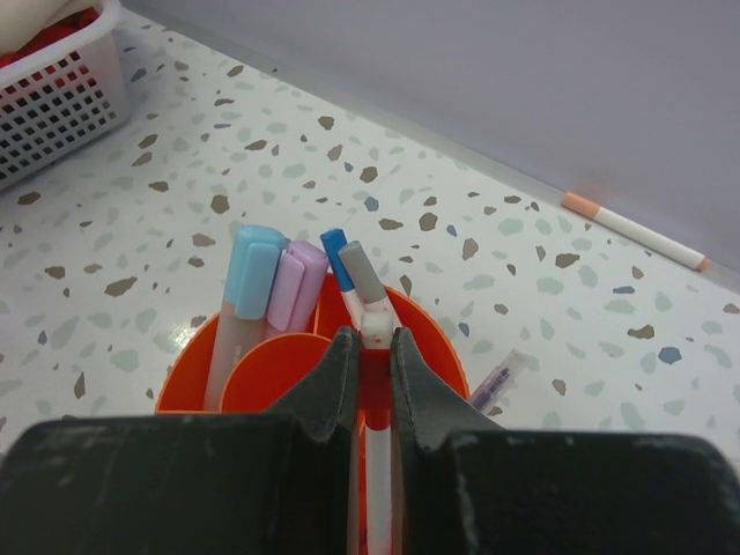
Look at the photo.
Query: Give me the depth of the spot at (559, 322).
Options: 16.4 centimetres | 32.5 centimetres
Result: 32.5 centimetres
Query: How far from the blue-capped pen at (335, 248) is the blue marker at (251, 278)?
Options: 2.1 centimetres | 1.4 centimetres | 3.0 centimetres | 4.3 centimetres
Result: 4.3 centimetres
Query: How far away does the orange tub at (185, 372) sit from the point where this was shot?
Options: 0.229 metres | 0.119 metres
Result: 0.229 metres
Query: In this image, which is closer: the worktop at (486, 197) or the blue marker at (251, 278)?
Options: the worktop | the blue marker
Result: the blue marker
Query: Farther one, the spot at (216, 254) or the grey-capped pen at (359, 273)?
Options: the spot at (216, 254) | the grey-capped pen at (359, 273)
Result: the spot at (216, 254)
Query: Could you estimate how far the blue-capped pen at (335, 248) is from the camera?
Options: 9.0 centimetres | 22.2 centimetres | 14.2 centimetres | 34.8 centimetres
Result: 22.2 centimetres
